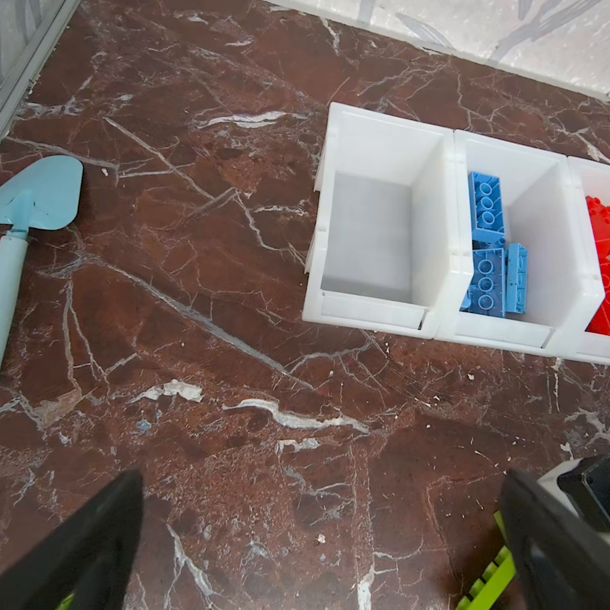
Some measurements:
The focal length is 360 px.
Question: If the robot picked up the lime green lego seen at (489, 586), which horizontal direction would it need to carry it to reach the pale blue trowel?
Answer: left

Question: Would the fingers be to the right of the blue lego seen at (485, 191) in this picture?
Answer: nope

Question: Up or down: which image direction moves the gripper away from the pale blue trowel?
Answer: down

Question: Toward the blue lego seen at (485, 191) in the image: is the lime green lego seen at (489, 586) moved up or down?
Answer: up

